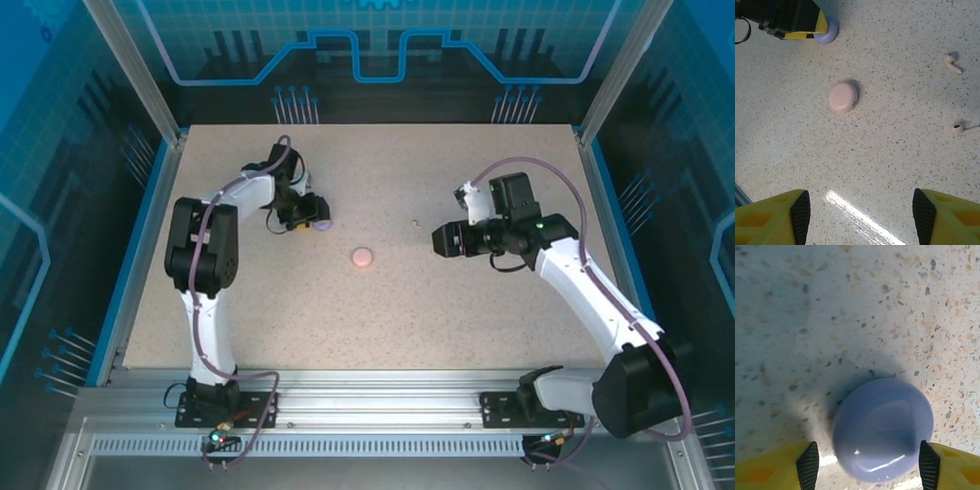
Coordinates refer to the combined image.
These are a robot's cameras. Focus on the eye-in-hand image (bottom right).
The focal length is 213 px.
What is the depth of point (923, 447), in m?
0.088
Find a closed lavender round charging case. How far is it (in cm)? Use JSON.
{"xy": [882, 427], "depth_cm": 8.7}
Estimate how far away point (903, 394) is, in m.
0.088
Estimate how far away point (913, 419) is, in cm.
9.2
